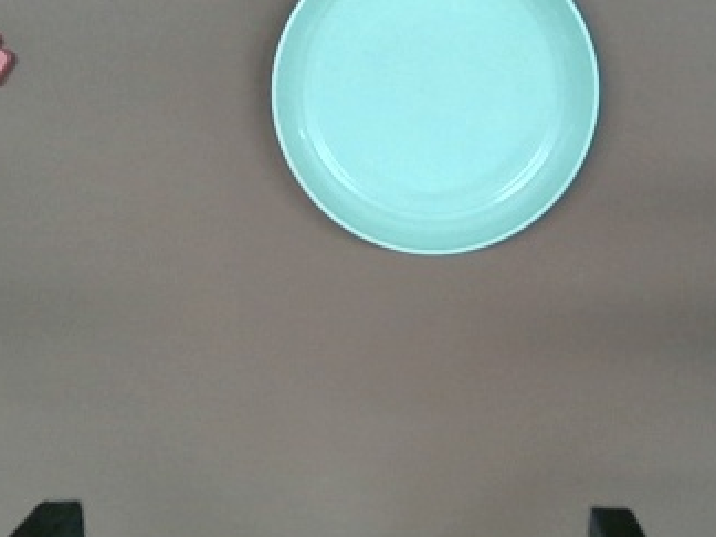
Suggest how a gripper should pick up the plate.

Pinch it gently by the rim and keep it level as it is lifted.

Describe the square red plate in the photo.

The plate is not square or red; it is round and light turquoise green.

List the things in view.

There is a turquoise plate, part of a small reddish-pink object at the left edge, and two dark gripper tips, over a plain grey-brown surface.

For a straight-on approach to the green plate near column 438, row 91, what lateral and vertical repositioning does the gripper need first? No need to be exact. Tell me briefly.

4 cm to the right and 9 cm up.

